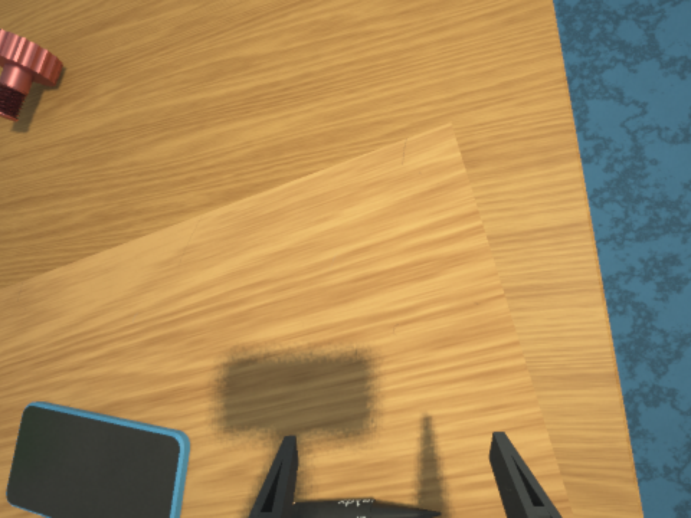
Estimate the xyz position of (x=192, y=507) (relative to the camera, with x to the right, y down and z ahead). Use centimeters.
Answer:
(-9.2, 15.0, 25.5)

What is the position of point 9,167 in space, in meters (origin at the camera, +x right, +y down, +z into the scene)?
(-0.291, -0.080, 0.376)

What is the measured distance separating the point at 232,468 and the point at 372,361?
0.108 metres

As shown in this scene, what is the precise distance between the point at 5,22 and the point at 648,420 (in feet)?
3.311

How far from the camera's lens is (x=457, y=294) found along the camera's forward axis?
0.220 meters

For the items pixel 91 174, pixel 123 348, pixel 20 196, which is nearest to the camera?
pixel 123 348

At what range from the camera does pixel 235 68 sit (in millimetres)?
305

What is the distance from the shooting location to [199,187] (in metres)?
0.297

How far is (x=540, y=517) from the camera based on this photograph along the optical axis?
0.326 ft

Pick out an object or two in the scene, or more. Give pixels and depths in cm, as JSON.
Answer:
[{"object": "marker", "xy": [357, 510], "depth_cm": 20.7}, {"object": "phone", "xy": [95, 465], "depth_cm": 27.6}, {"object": "bolt", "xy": [17, 71], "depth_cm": 34.6}]

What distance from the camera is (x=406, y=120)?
0.817ft

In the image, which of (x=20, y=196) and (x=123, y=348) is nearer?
(x=123, y=348)

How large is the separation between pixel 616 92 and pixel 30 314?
3.145 ft

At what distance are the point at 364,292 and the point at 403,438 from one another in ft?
0.266

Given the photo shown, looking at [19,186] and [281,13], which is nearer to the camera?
[281,13]

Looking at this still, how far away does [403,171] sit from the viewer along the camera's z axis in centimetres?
24.3

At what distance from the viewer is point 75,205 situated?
33.8 cm

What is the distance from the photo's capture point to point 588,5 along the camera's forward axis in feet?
2.687
